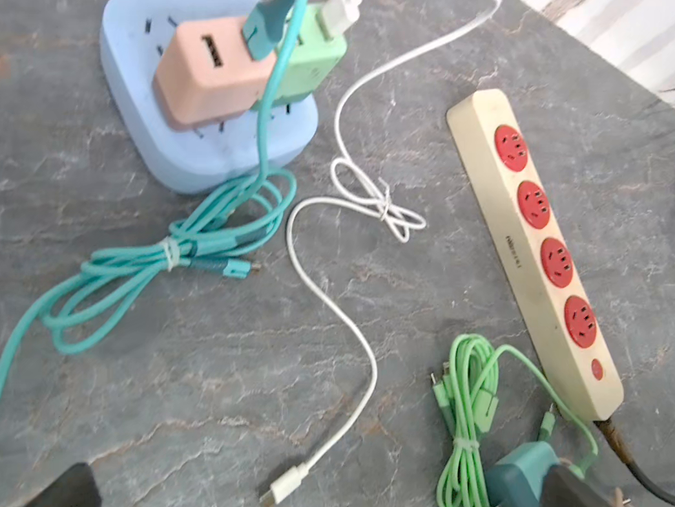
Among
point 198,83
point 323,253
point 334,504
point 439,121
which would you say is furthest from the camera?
point 439,121

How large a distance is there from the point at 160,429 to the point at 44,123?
142 mm

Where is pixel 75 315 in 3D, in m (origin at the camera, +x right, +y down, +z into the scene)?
(-0.108, 0.024, 0.175)

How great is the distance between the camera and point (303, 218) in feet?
0.846

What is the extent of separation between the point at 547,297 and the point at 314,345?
18.7cm

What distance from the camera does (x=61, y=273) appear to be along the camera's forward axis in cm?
18.4

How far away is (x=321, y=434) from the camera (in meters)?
0.232

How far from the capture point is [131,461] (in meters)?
0.182

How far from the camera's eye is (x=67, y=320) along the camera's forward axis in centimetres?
17.3

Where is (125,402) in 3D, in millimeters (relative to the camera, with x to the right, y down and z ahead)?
(-93, 61, 186)

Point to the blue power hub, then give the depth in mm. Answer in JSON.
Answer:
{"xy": [208, 150], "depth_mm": 202}

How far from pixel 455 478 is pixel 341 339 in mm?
97

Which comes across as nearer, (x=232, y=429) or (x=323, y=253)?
(x=232, y=429)

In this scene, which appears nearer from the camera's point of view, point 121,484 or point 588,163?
point 121,484

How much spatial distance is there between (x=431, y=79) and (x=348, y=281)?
0.621ft

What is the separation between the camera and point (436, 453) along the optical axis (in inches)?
10.58

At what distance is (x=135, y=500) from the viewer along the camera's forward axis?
18.0 cm

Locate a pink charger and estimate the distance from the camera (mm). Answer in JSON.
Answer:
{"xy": [208, 70], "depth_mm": 162}

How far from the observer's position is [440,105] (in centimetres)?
35.5

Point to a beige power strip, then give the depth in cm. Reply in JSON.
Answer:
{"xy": [535, 245], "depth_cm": 32.9}
